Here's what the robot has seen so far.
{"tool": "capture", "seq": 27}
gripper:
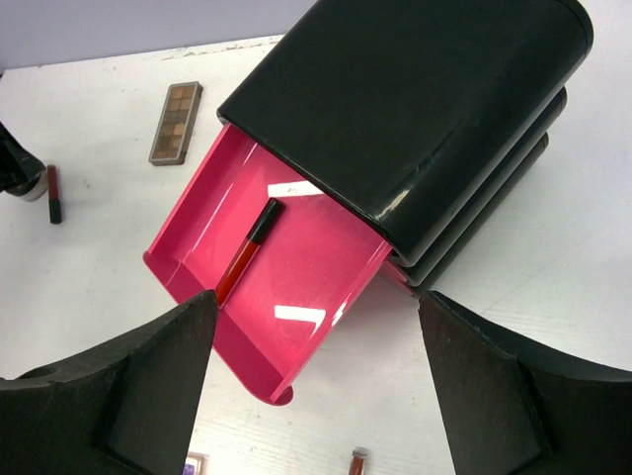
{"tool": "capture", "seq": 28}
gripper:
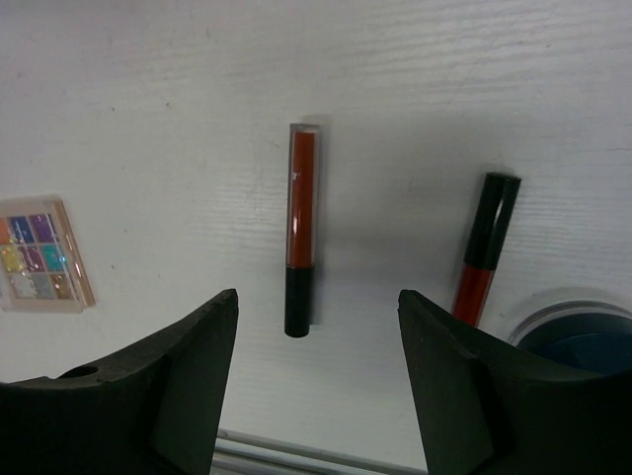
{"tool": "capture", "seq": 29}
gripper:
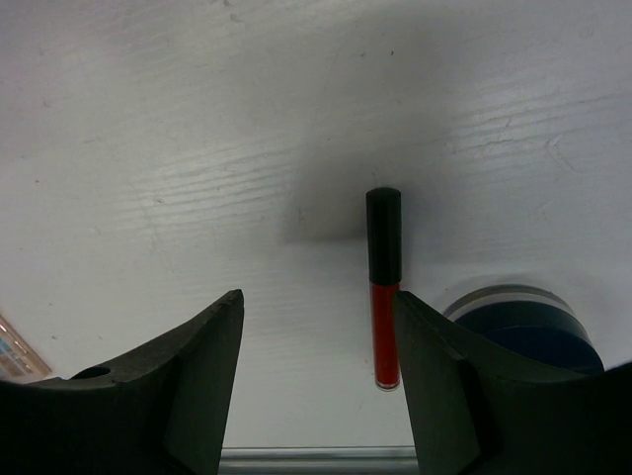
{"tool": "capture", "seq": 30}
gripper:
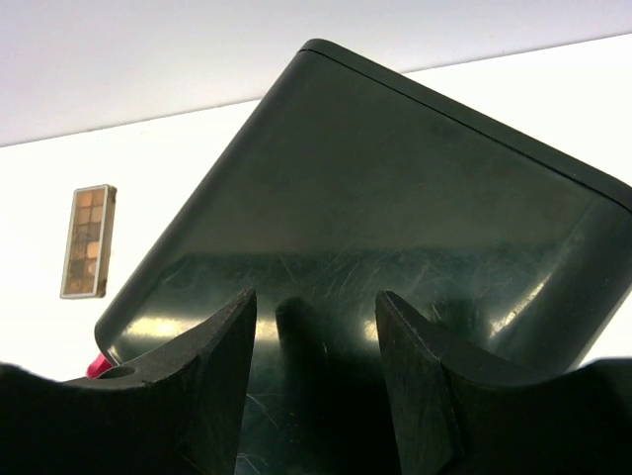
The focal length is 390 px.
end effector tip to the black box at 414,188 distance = 6.2 centimeters
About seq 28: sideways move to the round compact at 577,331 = right: 9.9 centimeters
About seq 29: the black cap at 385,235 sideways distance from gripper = right: 2.7 centimeters
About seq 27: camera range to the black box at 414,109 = 24.4 centimeters
